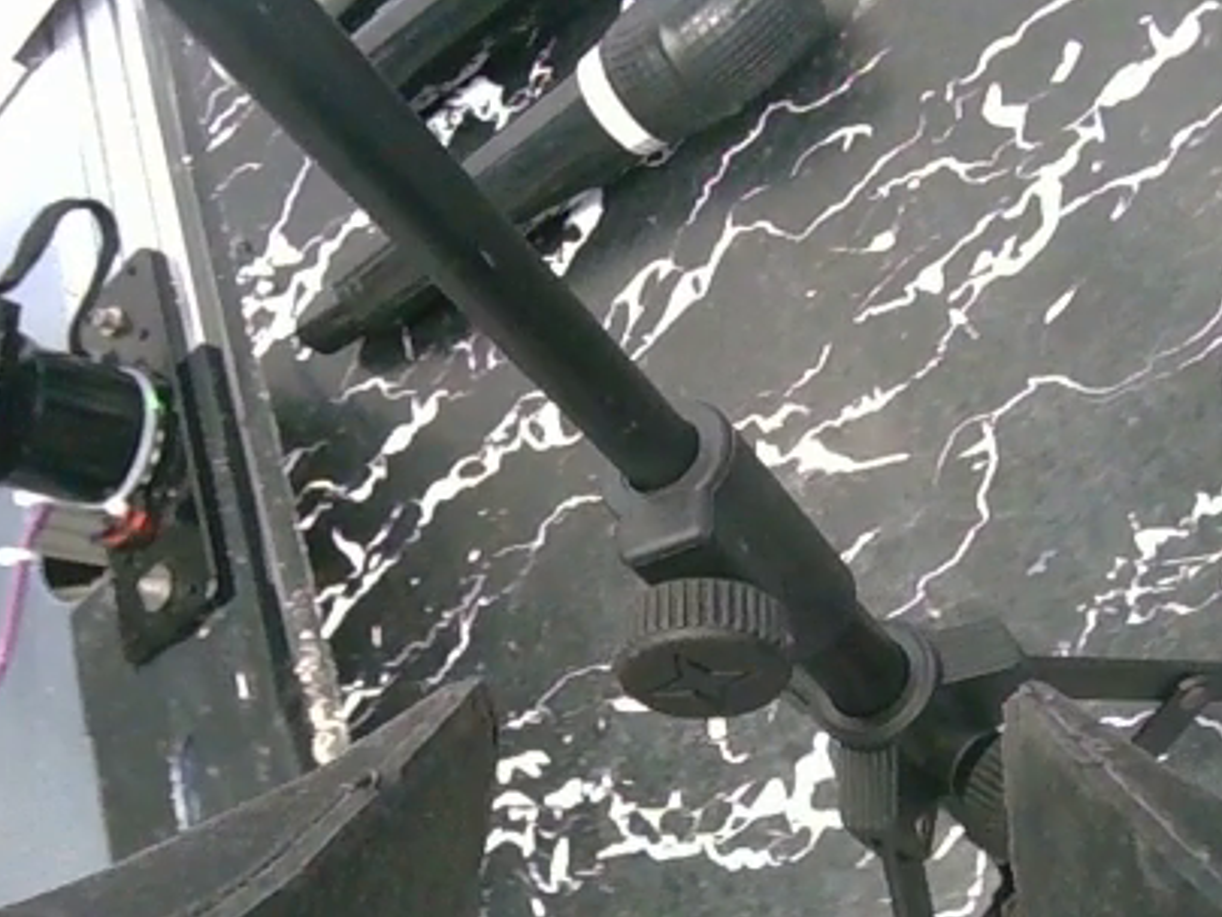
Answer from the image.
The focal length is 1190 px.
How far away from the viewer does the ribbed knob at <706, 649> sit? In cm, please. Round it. 14 centimetres or so.
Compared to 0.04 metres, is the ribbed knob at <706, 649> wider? no
